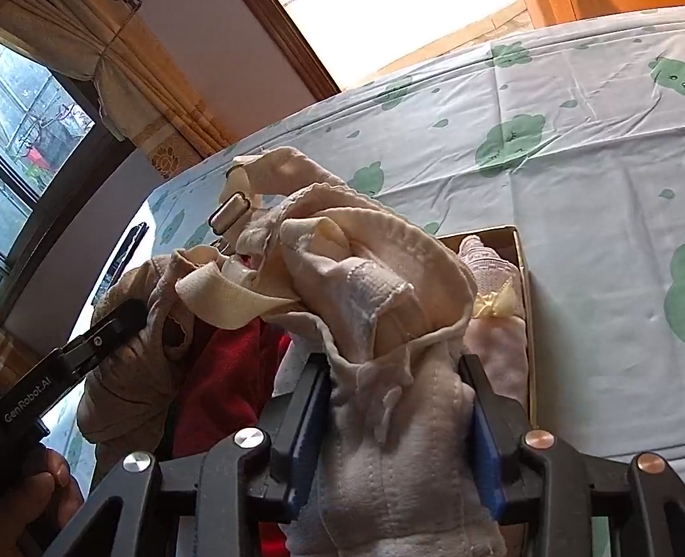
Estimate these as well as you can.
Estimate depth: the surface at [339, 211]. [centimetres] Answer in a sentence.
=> The estimated depth of the surface at [339, 211] from the camera is 10.6 cm.
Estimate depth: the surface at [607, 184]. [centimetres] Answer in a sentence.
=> The estimated depth of the surface at [607, 184] from the camera is 15.8 cm.
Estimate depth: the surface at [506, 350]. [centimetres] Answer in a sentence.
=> The estimated depth of the surface at [506, 350] from the camera is 11.1 cm.
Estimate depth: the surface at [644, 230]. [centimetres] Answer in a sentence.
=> The estimated depth of the surface at [644, 230] from the camera is 13.4 cm.
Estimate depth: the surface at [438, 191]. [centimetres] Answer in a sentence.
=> The estimated depth of the surface at [438, 191] from the camera is 22.4 cm.
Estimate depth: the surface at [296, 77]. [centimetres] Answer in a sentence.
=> The estimated depth of the surface at [296, 77] from the camera is 95.9 cm.
